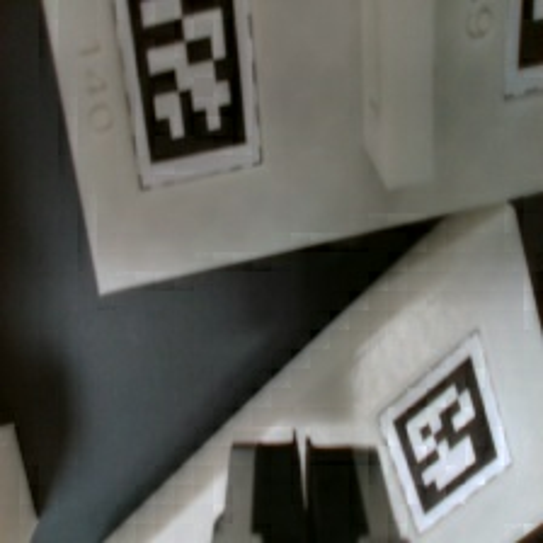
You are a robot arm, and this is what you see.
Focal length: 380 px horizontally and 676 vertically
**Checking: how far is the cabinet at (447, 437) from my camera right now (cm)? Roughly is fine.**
10 centimetres

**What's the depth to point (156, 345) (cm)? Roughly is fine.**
10 centimetres

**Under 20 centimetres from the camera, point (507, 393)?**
yes

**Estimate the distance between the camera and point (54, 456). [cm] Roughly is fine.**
11 centimetres

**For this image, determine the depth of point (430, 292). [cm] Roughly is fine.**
9 centimetres

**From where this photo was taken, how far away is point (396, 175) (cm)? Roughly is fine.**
6 centimetres

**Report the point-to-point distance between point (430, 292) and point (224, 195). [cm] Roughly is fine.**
5 centimetres

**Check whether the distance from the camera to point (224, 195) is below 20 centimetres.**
yes

